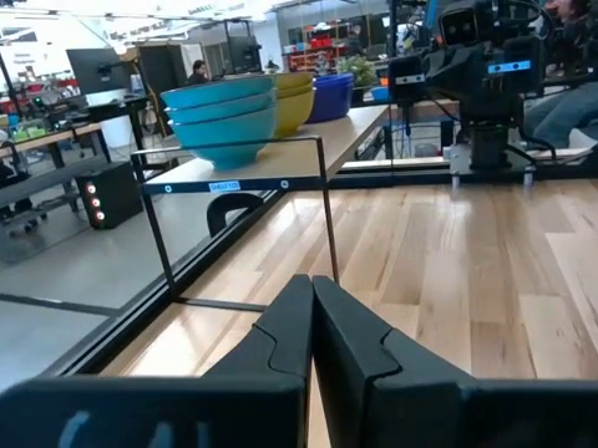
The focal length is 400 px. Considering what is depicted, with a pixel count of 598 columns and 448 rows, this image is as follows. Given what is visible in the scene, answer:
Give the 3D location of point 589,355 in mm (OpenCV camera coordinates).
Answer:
(223, 101, 317)

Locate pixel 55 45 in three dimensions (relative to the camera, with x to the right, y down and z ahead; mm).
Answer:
(-2454, -1801, 3933)

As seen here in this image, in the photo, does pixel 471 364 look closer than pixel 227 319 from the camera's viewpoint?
Yes

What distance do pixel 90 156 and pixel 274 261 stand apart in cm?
366.0

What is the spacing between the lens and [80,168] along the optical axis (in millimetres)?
3298

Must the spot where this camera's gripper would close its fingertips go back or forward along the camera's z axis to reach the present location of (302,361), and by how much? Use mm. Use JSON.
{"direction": "back", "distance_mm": 48}

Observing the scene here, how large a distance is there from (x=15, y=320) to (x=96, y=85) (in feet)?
7.64

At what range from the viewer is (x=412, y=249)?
516 mm

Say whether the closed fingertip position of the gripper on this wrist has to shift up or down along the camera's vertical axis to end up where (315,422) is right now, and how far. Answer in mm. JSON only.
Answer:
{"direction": "down", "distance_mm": 123}

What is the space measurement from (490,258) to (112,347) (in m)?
0.42

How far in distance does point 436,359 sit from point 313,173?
302mm

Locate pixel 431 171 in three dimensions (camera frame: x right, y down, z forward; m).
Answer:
(0.238, -0.095, 0.739)

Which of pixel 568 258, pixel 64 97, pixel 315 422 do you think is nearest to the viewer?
pixel 315 422

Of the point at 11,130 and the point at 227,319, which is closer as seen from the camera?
the point at 227,319

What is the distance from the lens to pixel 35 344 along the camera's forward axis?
181.4 centimetres

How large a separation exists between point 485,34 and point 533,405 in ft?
1.91

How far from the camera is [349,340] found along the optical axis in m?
0.07

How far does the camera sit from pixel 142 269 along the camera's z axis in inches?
94.92

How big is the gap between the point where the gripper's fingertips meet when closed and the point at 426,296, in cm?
33.6

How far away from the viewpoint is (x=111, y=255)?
2.65m

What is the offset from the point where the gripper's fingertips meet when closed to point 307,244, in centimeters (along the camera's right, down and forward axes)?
(0.6, 0.9, 45.6)

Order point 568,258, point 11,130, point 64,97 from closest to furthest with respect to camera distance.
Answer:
point 568,258
point 11,130
point 64,97

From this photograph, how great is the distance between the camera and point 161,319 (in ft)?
1.43

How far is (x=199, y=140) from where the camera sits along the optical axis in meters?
0.40

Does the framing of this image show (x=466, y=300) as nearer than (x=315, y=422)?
No

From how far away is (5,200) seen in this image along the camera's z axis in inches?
112.40

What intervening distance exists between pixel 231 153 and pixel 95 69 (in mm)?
3814
